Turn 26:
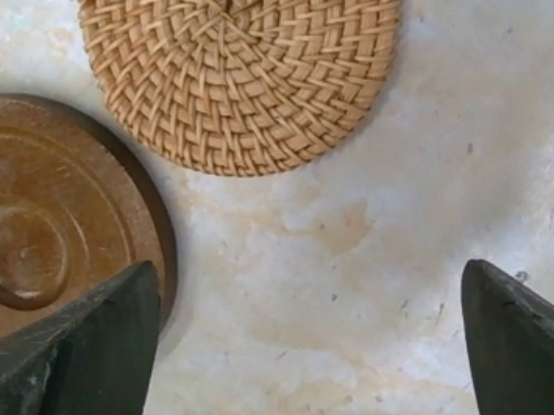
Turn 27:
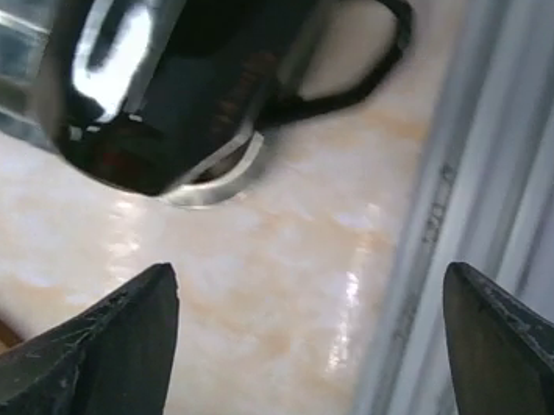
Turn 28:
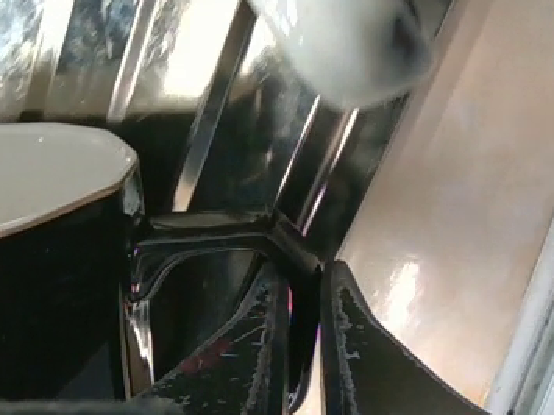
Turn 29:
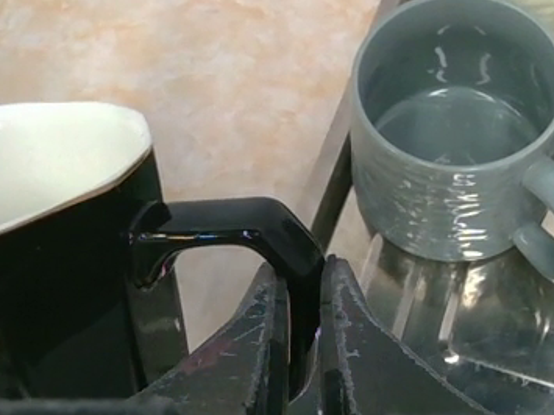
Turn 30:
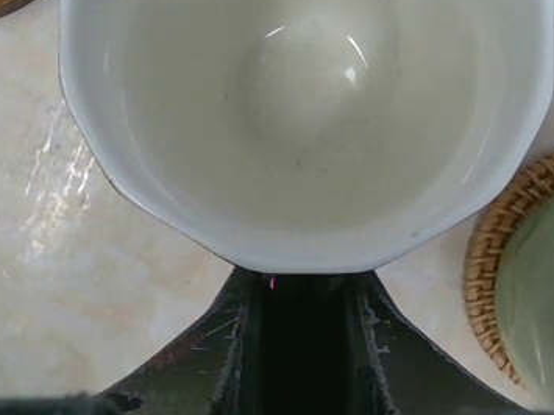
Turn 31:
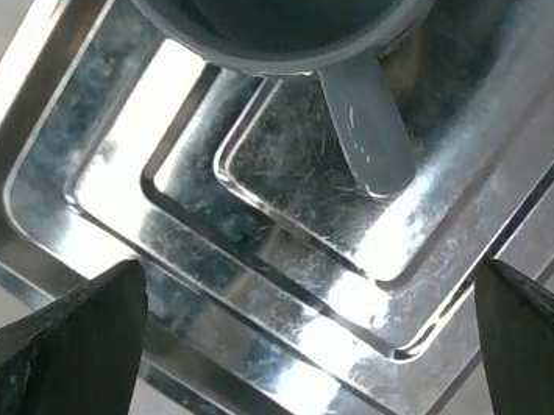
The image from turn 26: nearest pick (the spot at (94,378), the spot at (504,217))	spot at (94,378)
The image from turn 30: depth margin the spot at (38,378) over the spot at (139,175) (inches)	5.5
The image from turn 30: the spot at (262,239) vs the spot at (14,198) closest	spot at (262,239)
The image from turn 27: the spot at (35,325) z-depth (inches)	12.7
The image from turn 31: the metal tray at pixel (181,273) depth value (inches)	10.9
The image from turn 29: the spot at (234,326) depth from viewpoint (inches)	4.1
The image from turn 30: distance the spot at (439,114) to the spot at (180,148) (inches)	1.8
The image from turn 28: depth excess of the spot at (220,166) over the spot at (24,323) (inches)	1.8
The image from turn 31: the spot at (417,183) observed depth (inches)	10.1
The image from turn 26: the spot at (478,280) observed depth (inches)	5.3
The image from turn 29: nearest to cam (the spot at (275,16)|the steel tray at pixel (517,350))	steel tray at pixel (517,350)
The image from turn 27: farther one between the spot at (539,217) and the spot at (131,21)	spot at (539,217)
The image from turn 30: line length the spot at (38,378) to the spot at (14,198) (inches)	2.6
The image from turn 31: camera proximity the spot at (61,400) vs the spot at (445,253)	spot at (61,400)
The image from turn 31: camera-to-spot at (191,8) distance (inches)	8.7
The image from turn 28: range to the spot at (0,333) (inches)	4.9
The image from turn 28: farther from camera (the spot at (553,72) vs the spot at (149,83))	spot at (149,83)
